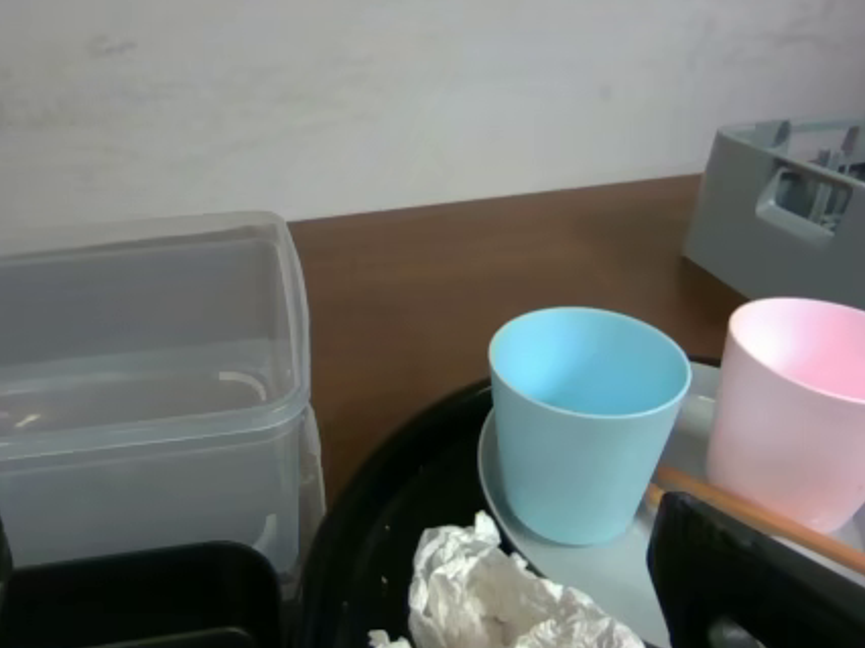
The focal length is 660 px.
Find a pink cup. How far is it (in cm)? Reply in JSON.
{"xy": [831, 409], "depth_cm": 24.3}
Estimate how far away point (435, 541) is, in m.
0.255
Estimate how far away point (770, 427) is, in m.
0.265
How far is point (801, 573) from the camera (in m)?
0.068
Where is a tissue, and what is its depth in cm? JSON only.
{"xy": [498, 592], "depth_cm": 22.7}
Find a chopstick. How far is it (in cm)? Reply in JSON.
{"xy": [821, 539], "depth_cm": 27.1}
